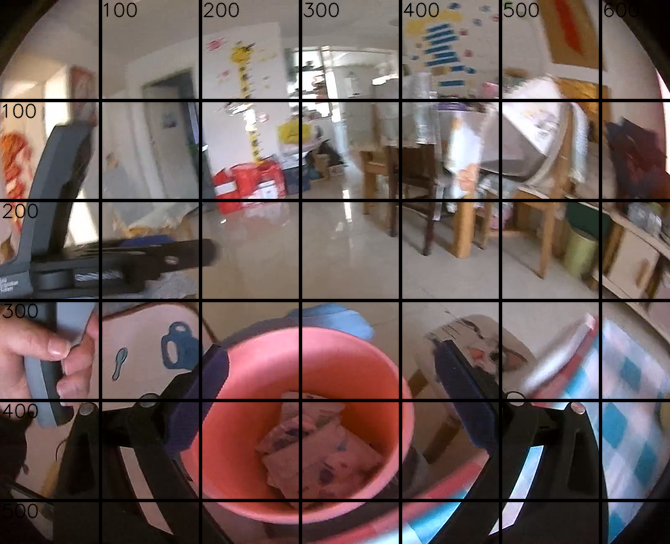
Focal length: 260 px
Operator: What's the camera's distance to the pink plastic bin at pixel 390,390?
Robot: 0.226 metres.
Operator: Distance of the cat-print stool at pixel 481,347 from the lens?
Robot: 0.490 metres.
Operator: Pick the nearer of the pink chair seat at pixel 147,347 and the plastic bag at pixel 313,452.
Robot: The plastic bag.
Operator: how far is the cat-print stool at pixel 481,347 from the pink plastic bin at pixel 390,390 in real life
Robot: 0.391 metres.
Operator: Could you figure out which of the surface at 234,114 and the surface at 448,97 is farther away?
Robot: The surface at 234,114.
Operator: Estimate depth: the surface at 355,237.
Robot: 1.659 metres.
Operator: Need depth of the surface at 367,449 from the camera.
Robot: 0.288 metres.
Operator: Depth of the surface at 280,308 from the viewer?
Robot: 1.156 metres.
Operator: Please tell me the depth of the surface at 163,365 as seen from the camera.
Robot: 0.430 metres.
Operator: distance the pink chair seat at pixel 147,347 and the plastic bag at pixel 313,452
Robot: 0.439 metres.
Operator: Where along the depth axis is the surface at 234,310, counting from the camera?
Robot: 1.176 metres.
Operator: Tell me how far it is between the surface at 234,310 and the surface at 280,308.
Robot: 0.239 metres.
